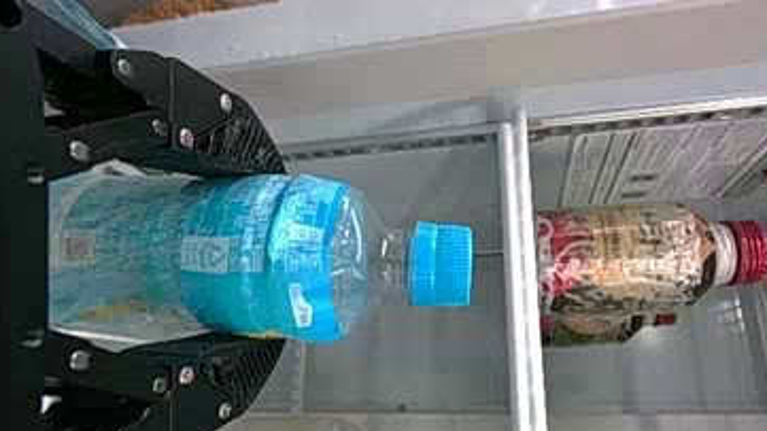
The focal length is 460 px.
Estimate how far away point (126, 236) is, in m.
0.158
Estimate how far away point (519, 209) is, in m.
0.236
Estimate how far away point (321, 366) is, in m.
0.609
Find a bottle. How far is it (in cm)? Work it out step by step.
Pixel: (262, 255)
Edge pixels: (259, 335), (261, 176)
Size in the image = sqrt((261 - 259)^2 + (335 - 176)^2) = 159 px
Real size ≈ 5.4 cm
Distance from the camera = focal length * real size / size in the image = 460 * 5.4 / 159 = 15.6 cm
